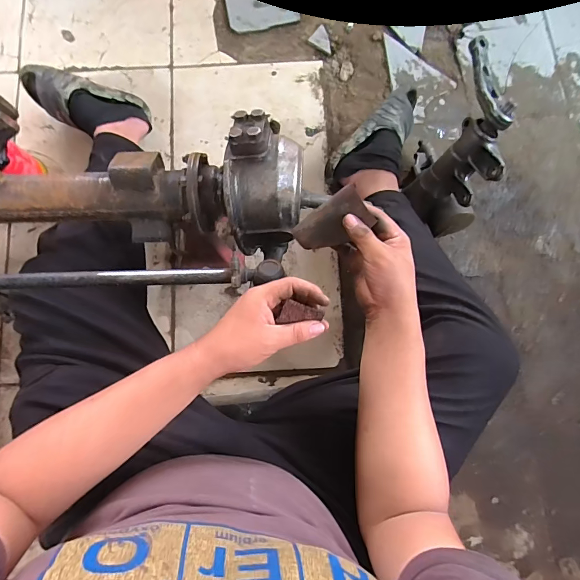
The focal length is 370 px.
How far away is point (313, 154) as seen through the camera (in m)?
0.891

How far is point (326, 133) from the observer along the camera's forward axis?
894mm

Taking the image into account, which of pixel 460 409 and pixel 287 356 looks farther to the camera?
pixel 287 356

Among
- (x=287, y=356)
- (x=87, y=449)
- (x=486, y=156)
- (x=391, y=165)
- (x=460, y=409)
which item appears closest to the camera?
(x=87, y=449)

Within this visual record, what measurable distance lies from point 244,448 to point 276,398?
5.04 inches

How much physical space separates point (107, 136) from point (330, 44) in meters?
0.582

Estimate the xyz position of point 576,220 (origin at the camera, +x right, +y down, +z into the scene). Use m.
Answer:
(0.654, -0.158, 0.834)

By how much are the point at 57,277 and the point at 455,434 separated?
0.596 meters

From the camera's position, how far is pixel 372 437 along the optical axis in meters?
0.438

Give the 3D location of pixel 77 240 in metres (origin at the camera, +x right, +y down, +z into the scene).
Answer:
(-0.363, -0.085, 0.625)

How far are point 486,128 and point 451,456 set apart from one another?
52.7cm

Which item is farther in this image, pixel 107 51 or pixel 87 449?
pixel 107 51

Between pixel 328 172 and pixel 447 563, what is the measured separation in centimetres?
68.6

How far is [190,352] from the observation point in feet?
1.276

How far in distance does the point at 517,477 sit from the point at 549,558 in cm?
15.1

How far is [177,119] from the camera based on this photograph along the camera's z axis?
2.977 ft

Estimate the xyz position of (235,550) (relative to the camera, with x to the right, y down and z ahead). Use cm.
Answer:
(-4.4, 20.9, 29.3)

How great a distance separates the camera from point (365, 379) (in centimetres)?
45.8

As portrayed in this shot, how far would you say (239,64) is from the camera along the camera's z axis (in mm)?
912

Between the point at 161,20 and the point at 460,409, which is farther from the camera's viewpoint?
the point at 161,20

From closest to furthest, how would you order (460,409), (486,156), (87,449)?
(87,449) < (460,409) < (486,156)

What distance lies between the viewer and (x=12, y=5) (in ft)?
2.981

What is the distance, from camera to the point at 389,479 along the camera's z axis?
16.44 inches
